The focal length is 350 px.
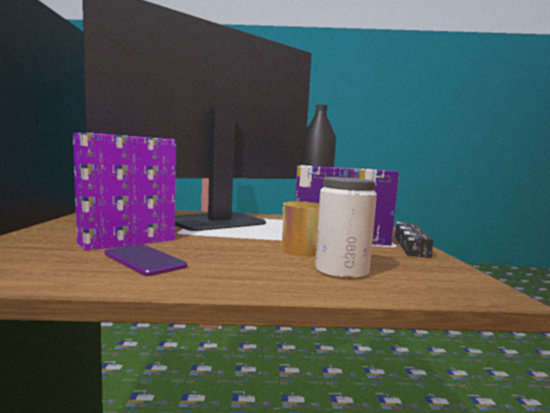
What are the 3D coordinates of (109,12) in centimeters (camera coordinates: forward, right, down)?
(69.9, -32.1, -37.8)

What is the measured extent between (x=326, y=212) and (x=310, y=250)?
13.3cm

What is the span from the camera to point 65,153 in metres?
0.89

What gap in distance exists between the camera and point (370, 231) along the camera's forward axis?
0.52 metres

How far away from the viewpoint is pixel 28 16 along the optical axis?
2.407 ft

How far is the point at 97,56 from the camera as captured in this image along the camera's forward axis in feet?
2.29

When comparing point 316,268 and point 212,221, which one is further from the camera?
point 212,221

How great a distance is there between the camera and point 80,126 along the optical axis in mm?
959

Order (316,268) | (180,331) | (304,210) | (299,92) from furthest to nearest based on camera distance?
(180,331) → (299,92) → (304,210) → (316,268)

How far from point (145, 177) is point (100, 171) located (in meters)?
0.08

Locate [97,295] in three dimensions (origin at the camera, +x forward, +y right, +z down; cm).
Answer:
(42.4, -21.1, 10.6)

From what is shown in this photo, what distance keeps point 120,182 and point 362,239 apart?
1.386 ft

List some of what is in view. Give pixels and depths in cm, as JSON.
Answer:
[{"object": "monitor", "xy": [196, 96], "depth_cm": 83.0}, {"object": "box", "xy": [124, 190], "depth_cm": 63.0}, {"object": "phone", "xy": [145, 259], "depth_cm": 54.4}]

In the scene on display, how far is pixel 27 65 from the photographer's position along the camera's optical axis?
0.74 metres

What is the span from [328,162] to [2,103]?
686mm

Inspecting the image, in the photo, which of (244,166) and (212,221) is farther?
(244,166)

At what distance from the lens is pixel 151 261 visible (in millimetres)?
536

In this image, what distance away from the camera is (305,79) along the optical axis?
1025 millimetres
